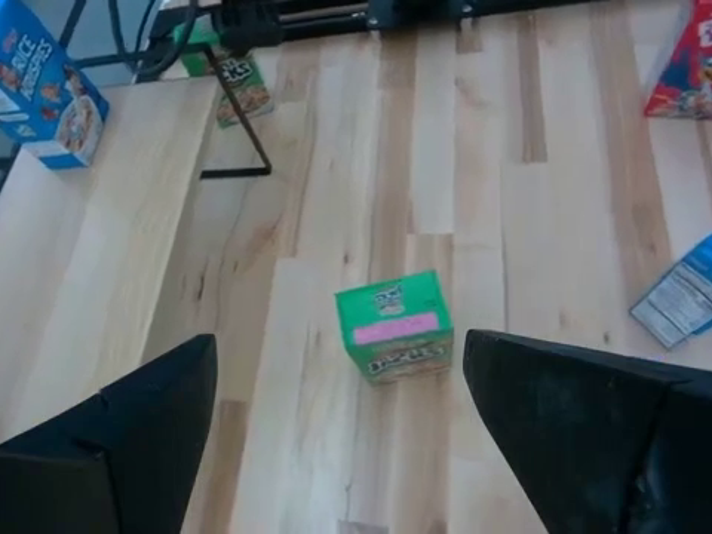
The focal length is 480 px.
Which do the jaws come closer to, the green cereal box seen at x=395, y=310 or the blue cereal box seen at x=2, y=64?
green cereal box
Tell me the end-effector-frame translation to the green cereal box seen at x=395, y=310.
right 56 mm, then down 79 mm, then forward 196 mm
